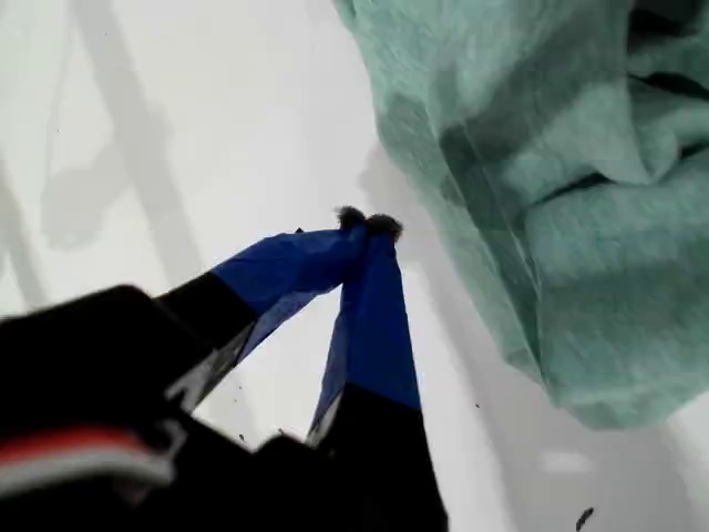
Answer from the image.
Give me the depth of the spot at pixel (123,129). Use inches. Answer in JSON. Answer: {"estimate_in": 11.1}
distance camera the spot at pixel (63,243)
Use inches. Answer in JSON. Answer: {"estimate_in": 13.0}
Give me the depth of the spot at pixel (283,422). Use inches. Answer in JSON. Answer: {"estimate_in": 11.1}
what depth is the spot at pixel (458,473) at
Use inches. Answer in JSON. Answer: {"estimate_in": 9.3}
